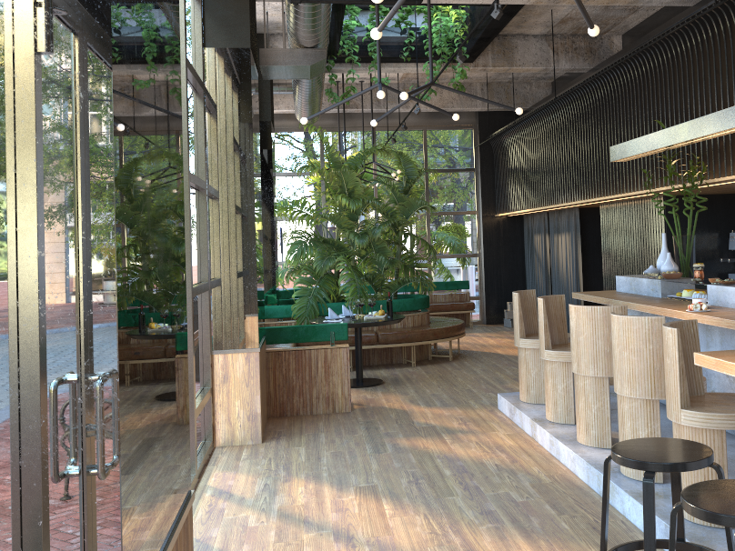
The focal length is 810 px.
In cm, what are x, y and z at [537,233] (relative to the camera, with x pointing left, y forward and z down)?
(-297, 1396, -74)

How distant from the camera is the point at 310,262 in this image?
36.9 feet

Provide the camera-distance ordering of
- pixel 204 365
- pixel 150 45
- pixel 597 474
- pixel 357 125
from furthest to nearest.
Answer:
pixel 357 125 → pixel 204 365 → pixel 597 474 → pixel 150 45

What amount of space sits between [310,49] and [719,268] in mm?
5253

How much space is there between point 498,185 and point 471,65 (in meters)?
4.24

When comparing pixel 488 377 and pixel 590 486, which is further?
pixel 488 377

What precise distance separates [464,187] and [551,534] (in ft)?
37.0

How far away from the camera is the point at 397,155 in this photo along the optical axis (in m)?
11.5

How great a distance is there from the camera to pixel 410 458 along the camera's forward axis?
6102 millimetres

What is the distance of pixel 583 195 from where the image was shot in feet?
33.5

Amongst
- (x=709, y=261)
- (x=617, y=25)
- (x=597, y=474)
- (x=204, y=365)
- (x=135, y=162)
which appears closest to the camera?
(x=135, y=162)

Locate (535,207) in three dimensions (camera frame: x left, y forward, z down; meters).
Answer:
(-2.62, 12.42, -1.06)

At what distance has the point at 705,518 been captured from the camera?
8.51 ft

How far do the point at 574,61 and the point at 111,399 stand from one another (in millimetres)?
10303

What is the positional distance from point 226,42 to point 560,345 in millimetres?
3732

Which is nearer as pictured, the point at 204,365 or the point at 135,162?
the point at 135,162

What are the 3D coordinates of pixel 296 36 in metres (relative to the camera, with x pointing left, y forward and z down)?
(0.66, 7.41, -2.21)

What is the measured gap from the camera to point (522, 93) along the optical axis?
1435cm

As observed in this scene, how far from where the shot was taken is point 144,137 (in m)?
2.18

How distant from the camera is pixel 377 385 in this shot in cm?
924

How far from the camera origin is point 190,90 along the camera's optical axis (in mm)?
6320

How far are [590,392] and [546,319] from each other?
0.93 meters

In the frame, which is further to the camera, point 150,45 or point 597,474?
point 597,474
